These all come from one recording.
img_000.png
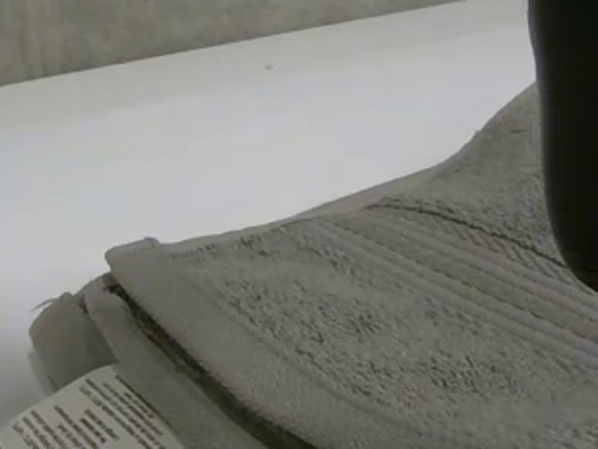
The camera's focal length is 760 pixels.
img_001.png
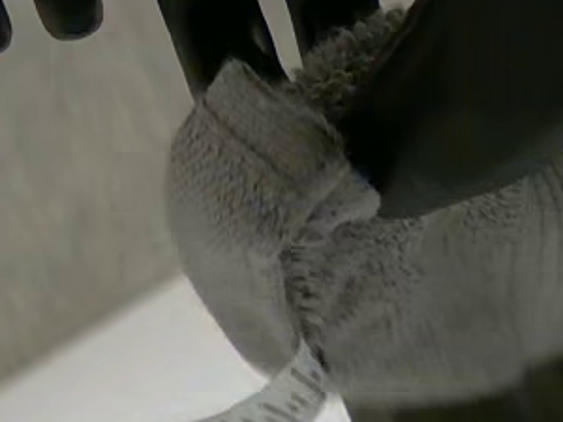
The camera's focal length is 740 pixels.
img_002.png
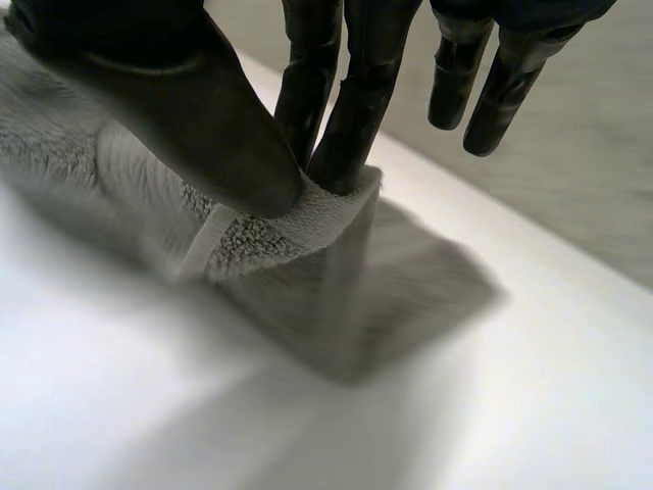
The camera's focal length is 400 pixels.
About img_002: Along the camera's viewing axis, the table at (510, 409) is 289 millimeters out.
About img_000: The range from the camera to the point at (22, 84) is 624 millimeters.
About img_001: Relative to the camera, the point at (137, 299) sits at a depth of 743 millimeters.
